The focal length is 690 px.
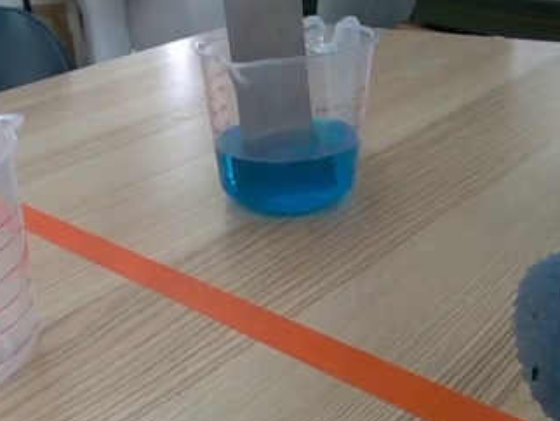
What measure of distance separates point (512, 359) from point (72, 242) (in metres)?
0.221

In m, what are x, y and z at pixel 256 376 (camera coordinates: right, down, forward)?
(-0.009, 0.062, 0.250)

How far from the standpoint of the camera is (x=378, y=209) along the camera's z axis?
38.3cm

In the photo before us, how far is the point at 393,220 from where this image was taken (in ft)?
1.218

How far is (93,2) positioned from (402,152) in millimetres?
2238

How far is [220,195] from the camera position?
40.8 cm

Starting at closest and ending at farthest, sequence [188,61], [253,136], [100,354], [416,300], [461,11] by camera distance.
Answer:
[100,354] → [416,300] → [253,136] → [188,61] → [461,11]

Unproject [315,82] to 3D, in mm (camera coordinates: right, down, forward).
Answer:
(16, -60, 342)

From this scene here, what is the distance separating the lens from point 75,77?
0.705m

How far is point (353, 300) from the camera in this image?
300mm

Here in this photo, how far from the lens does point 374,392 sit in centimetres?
24.2

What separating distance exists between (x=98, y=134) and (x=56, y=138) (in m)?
0.034

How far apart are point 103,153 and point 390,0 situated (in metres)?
0.872

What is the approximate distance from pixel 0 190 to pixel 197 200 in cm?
18.9

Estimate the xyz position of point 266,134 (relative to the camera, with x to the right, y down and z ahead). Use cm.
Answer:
(-0.8, -3.7, 35.3)

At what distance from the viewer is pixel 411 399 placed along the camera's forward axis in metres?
0.239

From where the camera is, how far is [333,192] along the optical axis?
14.76 inches

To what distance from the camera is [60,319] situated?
0.287 metres

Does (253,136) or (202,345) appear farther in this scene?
(253,136)

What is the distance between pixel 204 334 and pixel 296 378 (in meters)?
0.047

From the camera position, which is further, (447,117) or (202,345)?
(447,117)

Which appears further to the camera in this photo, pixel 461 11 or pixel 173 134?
pixel 461 11

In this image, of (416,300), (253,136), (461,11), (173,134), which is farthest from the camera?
(461,11)
